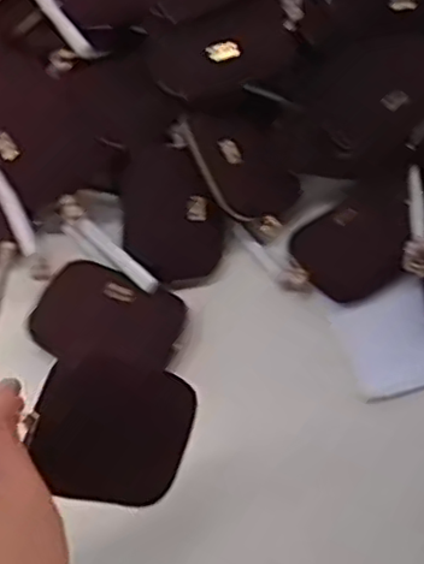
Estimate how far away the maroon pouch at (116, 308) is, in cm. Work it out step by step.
Edge pixels: (40, 296), (175, 350)
Real span ≈ 11.4 cm
Span in pixels = sqrt((175 - 40)^2 + (350 - 296)^2) = 145 px
Focal length ≈ 760 px
Distance = focal length * real span / span in pixels = 760 * 11.4 / 145 = 59.8 cm
